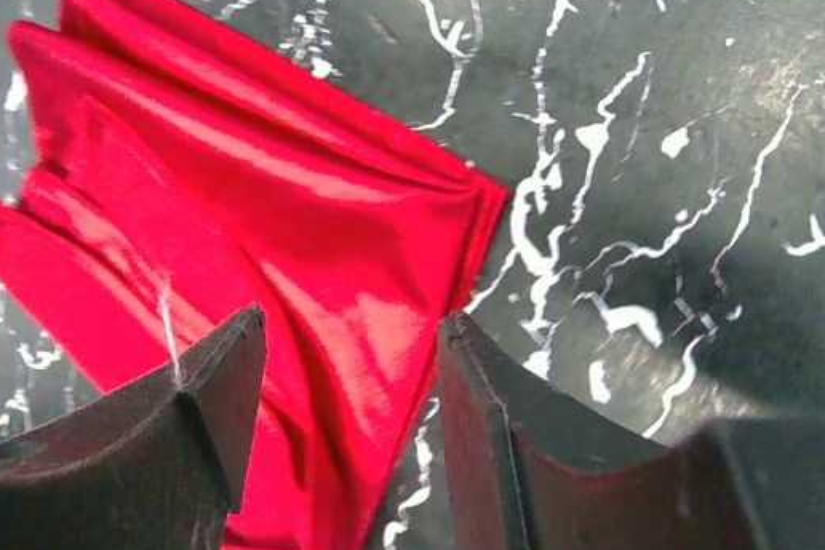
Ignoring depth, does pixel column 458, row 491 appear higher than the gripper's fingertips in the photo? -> No.
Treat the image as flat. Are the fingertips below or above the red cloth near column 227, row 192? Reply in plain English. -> The fingertips appear below the red cloth near column 227, row 192 in the image.
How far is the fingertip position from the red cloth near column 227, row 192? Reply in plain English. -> The gap from the gripper tips to the red cloth near column 227, row 192 is around 0.121 m.
